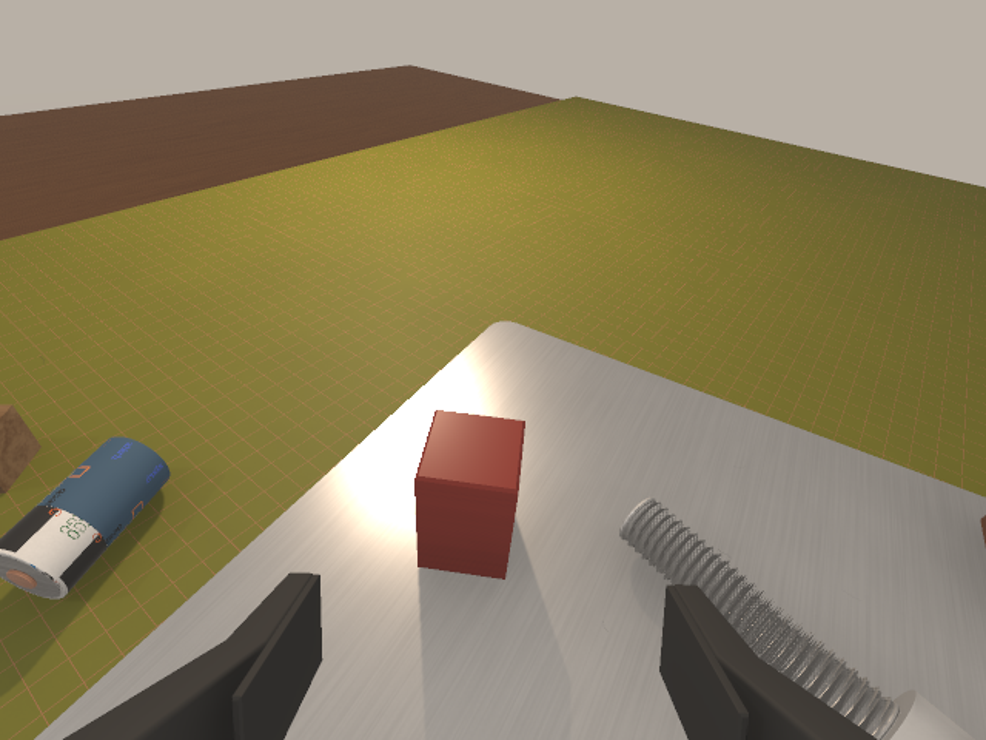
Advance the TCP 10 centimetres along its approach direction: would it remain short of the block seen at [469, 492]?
No.

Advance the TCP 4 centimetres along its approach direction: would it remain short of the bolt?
Yes.

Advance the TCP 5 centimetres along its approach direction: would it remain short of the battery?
Yes.

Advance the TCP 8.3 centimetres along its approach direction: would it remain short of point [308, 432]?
Yes.

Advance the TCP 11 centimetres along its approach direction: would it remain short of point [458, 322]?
Yes.

